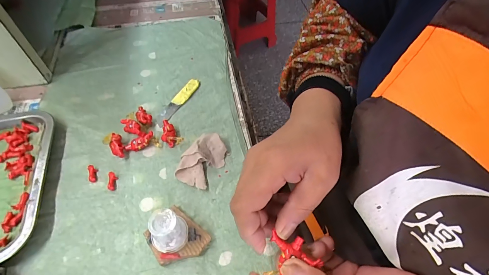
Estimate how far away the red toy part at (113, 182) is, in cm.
33.9
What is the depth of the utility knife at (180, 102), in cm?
41.6
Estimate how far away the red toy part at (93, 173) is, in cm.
34.5
